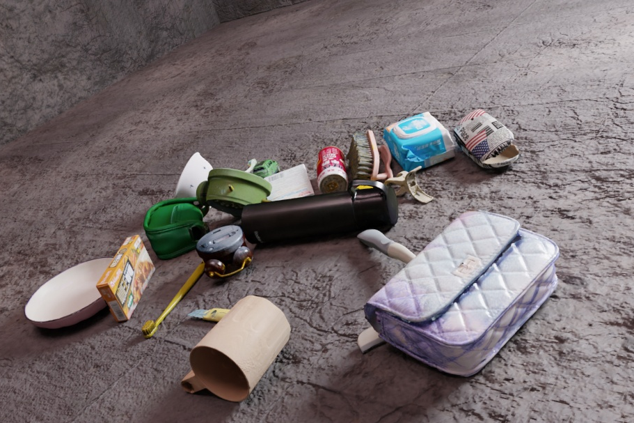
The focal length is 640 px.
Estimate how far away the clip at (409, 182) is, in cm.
102.1
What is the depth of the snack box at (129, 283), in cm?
106.4
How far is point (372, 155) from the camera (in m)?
1.098
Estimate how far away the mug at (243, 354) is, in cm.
78.2
